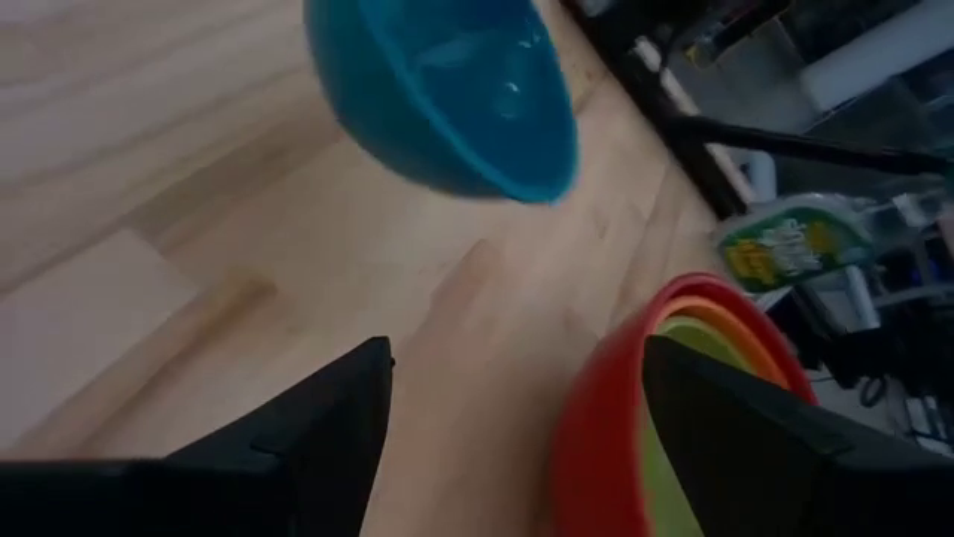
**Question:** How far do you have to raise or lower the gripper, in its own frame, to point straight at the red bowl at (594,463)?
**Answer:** 11.0cm down

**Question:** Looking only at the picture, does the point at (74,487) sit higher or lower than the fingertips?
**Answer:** Lower

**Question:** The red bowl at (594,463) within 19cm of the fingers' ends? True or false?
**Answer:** True

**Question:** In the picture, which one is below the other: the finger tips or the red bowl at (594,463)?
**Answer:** The red bowl at (594,463)

